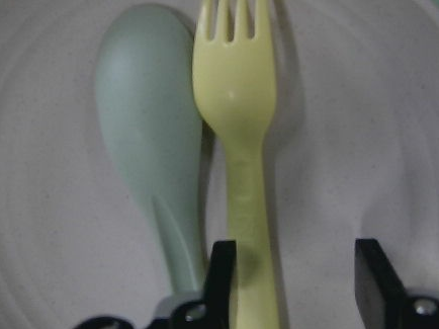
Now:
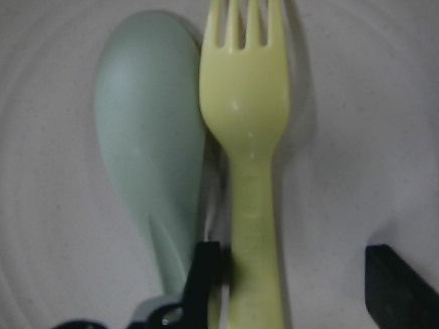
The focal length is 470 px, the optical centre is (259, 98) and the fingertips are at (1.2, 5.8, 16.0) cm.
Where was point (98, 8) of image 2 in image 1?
[87, 6]
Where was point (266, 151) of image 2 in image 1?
[257, 137]
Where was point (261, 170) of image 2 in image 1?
[252, 155]
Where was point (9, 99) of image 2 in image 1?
[0, 94]
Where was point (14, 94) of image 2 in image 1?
[5, 90]
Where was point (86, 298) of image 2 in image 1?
[76, 283]
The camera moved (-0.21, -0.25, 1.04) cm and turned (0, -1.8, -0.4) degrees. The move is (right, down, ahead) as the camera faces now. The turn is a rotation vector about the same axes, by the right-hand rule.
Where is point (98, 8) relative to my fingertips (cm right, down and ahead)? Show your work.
Same point in image 1: (87, 6)
Lens distortion: small
Corrected for the turn = (87, 6) rotated by (0, 1.8, 0.4) degrees = (104, 6)
Parallax in x = 104 - 98 = 6 px, too small to triangulate
Depth ≈ 14.5 cm
Right of the camera = (x - centre x) · depth / focal length = (98 - 259) · 14.5 / 470 = -5.0 cm
Down from the camera = (y - centre y) · depth / focal length = (8 - 98) · 14.5 / 470 = -2.8 cm
Offset = (right, down, depth) - fingertips = (-5.0, -2.8, 14.5) - (1.2, 5.8, 16.0) = (-6.2, -8.6, -1.5) cm
Would the fingertips close on that exact spot? no
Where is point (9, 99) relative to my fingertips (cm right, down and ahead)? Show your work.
Same point in image 1: (0, 94)
Lens distortion: small
Corrected for the turn = (0, 94) rotated by (0, 1.8, 0.4) degrees = (19, 92)
Parallax in x = 19 - 9 = 10 px
Pixels from centre = 19 - 259 = -240 px
Depth = (focal length · move right - pixels from centre · move ahead) / parallax = (470 · (-0.21) - (-240) · 1.04) / 10 = (-98.7 - (-249.6)) / 10 = 150.9 / 10 = 15.1 cm
Right of the camera = (x - centre x) · depth / focal length = (9 - 259) · 15.1 / 470 = -8.0 cm
Down from the camera = (y - centre y) · depth / focal length = (99 - 98) · 15.1 / 470 = 0.0 cm
Offset = (right, down, depth) - fingertips = (-8.0, 0.0, 15.1) - (1.2, 5.8, 16.0) = (-9.2, -5.8, -0.9) cm
Would the fingertips close on that exact spot? no
